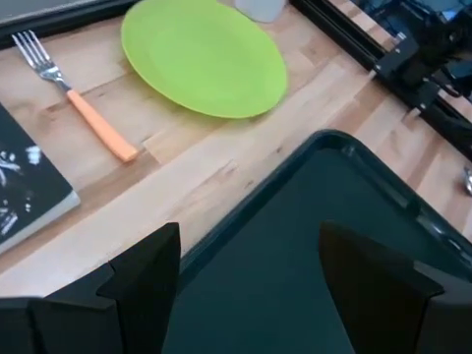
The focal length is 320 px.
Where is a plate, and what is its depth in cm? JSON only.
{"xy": [202, 53], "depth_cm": 48.8}
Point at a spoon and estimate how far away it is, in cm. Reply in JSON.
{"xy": [468, 177], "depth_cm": 56.1}
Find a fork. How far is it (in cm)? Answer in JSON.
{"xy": [40, 62], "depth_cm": 38.4}
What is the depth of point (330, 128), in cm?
51.2
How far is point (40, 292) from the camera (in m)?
0.272
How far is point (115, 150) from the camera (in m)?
0.353
